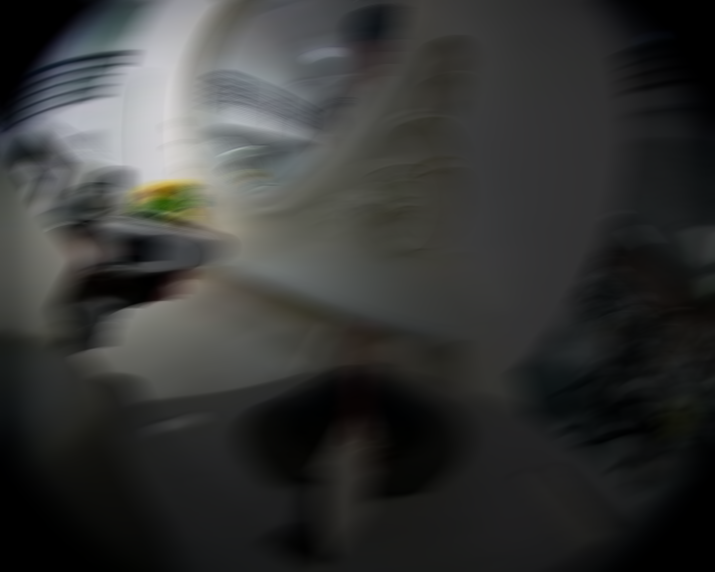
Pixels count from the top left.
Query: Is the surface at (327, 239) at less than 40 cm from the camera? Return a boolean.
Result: true
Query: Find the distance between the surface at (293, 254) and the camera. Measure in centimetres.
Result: 24.6 cm
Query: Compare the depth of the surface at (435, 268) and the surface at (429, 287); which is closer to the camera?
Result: the surface at (429, 287)
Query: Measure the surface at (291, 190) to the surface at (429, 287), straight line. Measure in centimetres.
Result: 23.4 cm
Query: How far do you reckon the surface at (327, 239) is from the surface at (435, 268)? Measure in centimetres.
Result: 16.9 cm
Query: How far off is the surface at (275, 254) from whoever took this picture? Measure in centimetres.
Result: 24.4 cm
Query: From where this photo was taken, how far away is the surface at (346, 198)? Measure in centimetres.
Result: 21.8 cm
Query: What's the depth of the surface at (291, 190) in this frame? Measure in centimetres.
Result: 21.9 cm
